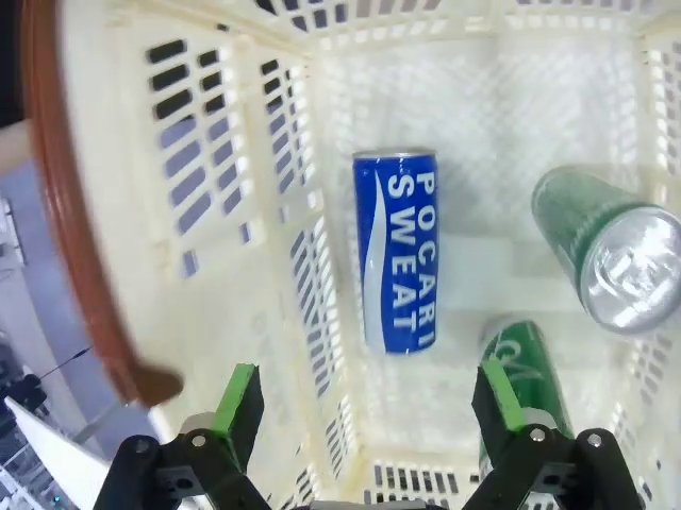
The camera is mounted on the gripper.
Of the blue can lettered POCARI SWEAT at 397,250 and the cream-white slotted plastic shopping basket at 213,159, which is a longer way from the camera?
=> blue can lettered POCARI SWEAT
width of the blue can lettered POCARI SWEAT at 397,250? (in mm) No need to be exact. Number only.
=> 45
